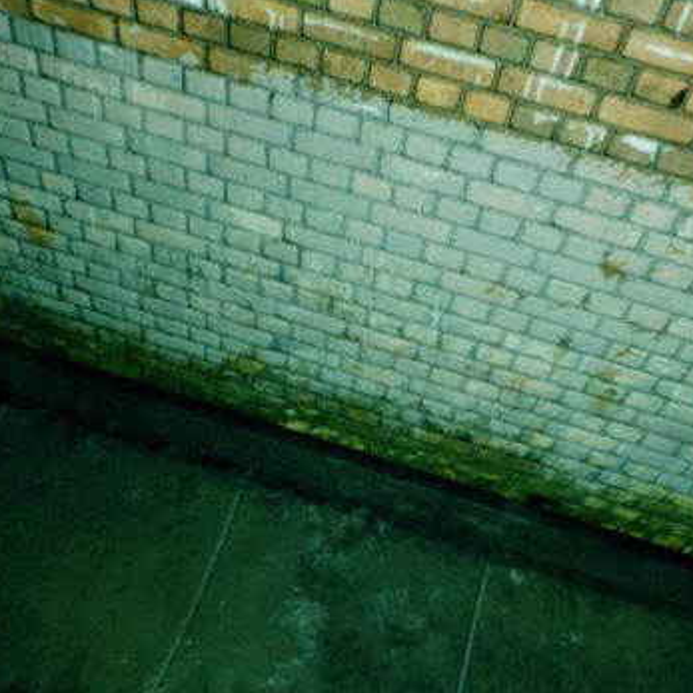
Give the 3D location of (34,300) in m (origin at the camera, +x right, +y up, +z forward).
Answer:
(-1.45, 0.21, 3.13)

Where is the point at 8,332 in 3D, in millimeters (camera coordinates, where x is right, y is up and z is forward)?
(-1662, 60, 3317)

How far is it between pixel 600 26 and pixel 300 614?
2568 millimetres

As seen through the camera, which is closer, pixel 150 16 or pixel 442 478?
pixel 150 16

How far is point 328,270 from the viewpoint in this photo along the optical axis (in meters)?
2.55

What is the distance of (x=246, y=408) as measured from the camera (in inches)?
124

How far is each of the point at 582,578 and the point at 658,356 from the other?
1.26 meters

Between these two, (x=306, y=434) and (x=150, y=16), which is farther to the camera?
(x=306, y=434)

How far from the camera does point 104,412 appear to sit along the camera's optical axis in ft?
10.8

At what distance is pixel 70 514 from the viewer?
3107 mm

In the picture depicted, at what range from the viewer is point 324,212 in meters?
2.41

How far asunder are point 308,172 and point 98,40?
0.81 m

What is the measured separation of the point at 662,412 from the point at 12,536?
294cm

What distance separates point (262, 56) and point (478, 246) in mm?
952

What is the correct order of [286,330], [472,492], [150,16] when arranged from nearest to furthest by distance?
[150,16] → [286,330] → [472,492]

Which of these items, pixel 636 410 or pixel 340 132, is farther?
pixel 636 410

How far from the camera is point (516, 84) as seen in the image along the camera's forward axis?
76.5 inches

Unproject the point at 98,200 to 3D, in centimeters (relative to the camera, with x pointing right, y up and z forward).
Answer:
(-98, 58, 268)

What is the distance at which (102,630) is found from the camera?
9.23 ft

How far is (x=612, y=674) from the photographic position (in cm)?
279

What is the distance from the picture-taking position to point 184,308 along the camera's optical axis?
9.48ft

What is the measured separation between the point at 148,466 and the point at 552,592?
2048 mm

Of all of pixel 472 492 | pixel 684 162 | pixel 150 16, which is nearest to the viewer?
pixel 684 162
